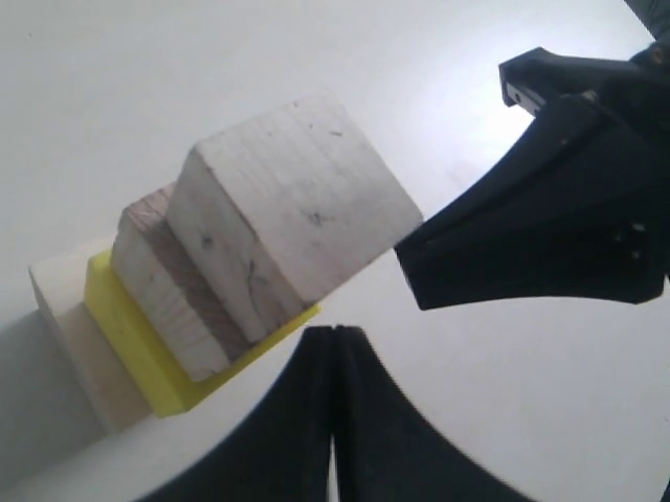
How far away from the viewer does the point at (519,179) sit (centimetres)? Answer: ~14.9 cm
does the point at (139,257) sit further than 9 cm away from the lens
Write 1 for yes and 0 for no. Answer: 1
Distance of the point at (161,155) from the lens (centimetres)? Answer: ~34.4 cm
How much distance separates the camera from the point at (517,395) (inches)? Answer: ~15.6 in
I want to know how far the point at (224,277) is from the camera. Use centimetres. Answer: ~11.9 cm
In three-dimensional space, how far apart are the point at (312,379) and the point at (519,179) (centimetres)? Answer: ~9.1 cm
